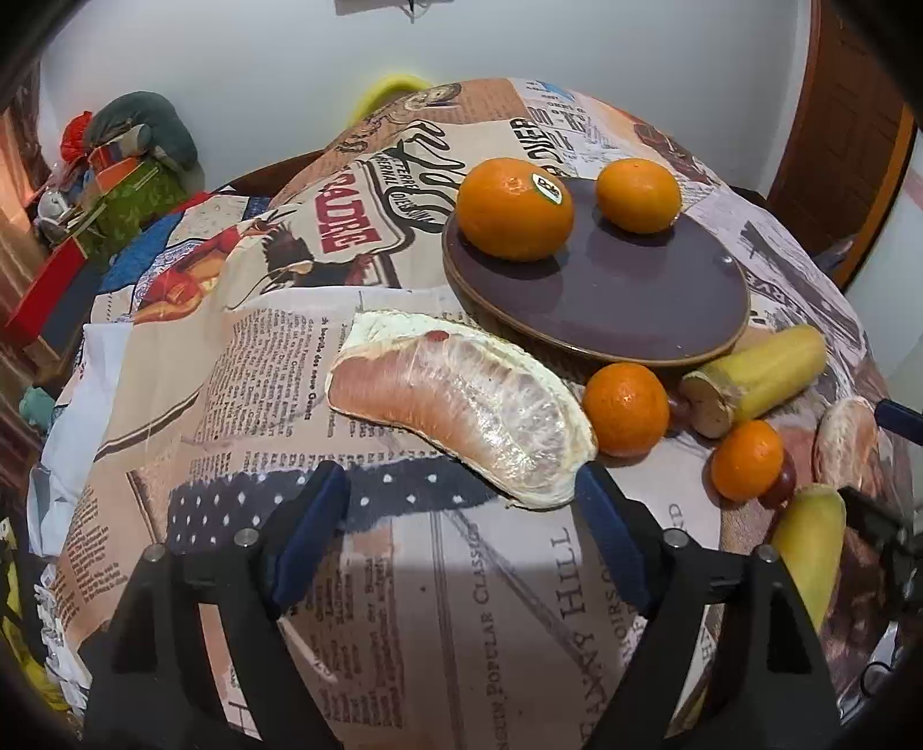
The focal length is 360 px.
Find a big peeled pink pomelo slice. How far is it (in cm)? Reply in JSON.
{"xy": [462, 404], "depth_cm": 13.0}
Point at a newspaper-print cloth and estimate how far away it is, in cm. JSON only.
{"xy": [277, 358], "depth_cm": 15.6}
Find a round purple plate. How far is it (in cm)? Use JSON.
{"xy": [635, 300], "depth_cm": 17.8}
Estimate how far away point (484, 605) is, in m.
0.095
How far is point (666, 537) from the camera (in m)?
0.068
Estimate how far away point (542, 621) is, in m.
0.091
